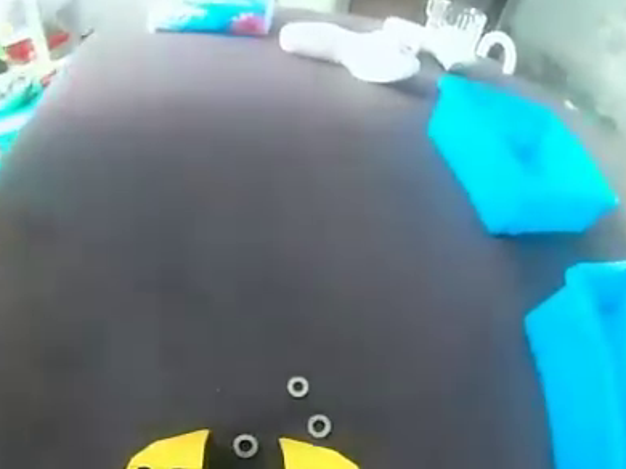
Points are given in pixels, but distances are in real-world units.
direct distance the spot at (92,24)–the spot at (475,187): 179.0 centimetres
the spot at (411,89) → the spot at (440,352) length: 26.5 centimetres
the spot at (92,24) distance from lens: 116.7 centimetres
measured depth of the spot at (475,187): 22.1 centimetres
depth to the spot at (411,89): 31.7 centimetres
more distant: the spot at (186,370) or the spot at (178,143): the spot at (178,143)
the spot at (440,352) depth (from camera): 15.4 centimetres
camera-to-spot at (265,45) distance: 32.1 centimetres
